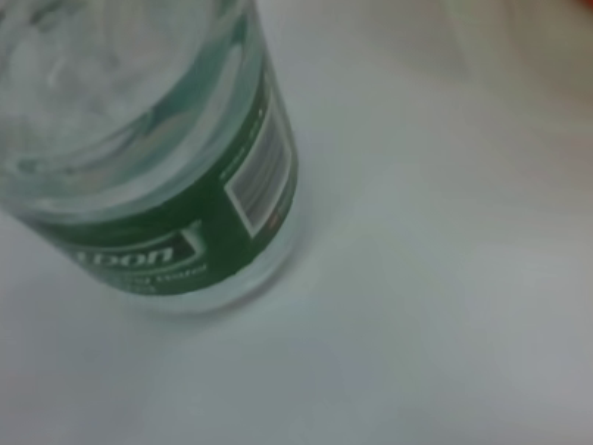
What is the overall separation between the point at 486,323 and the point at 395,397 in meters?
0.03

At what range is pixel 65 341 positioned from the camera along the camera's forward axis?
0.738 feet

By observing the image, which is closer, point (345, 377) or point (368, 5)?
point (345, 377)

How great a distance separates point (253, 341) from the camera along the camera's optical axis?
22.0 cm

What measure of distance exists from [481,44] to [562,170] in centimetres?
4.0

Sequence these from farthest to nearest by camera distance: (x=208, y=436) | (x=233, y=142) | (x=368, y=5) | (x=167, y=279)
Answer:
1. (x=368, y=5)
2. (x=208, y=436)
3. (x=167, y=279)
4. (x=233, y=142)

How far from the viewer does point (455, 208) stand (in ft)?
0.74

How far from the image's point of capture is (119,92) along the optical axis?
0.13 metres

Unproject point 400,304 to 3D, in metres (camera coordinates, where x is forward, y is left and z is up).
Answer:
(0.218, -0.026, -0.020)

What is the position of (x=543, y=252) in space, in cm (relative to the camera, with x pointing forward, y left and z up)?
(21.9, -6.1, -0.7)

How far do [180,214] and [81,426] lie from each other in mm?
88

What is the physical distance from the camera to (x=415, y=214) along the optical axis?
0.23 meters

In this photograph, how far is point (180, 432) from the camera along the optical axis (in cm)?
21.5

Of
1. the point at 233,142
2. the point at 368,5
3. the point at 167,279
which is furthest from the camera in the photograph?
the point at 368,5

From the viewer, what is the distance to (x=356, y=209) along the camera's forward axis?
0.23 meters

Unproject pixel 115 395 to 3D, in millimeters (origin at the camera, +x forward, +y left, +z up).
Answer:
(219, 45, -43)

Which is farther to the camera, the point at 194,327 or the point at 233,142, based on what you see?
the point at 194,327

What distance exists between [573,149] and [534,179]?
1.2 cm

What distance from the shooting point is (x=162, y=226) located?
0.16m

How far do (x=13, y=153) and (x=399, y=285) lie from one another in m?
0.12

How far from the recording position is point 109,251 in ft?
0.53

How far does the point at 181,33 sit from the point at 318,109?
0.371ft

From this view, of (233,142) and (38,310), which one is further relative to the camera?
(38,310)
